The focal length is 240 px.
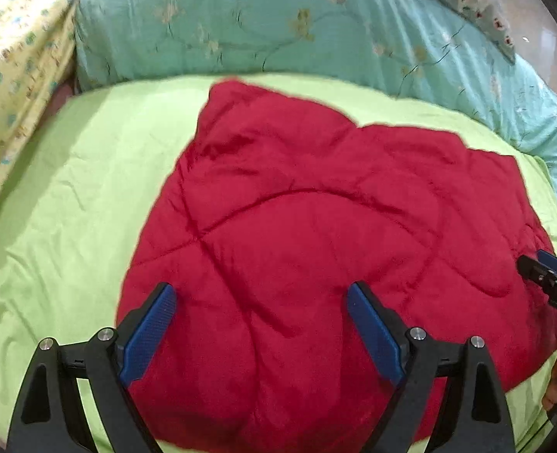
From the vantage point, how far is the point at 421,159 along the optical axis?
194mm

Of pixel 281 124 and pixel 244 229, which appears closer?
pixel 244 229

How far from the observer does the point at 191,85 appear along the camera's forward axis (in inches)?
15.05

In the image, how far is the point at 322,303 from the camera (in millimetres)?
112

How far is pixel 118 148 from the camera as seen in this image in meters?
0.288

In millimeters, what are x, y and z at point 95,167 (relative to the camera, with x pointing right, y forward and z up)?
(-267, 267, 86)

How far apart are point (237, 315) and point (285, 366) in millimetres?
34

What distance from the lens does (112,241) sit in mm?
209

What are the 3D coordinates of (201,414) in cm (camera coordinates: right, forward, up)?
(-3.5, 8.4, -9.1)

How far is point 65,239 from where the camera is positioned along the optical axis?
20.0 centimetres

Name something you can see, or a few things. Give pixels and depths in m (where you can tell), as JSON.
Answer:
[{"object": "lime-green bed cover", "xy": [60, 217], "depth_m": 0.216}, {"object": "red quilted padded garment", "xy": [311, 256], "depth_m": 0.124}, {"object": "yellow patterned cloth", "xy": [1, 63]}, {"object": "turquoise floral duvet", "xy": [272, 23], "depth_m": 0.326}]

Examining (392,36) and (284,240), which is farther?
(392,36)

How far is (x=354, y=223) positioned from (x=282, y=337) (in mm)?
77

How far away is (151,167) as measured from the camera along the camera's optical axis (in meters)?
0.274

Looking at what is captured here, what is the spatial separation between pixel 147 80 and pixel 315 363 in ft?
1.876

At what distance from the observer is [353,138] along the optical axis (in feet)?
0.596

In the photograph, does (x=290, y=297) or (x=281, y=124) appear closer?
(x=290, y=297)

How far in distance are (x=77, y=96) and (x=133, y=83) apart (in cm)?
18.0
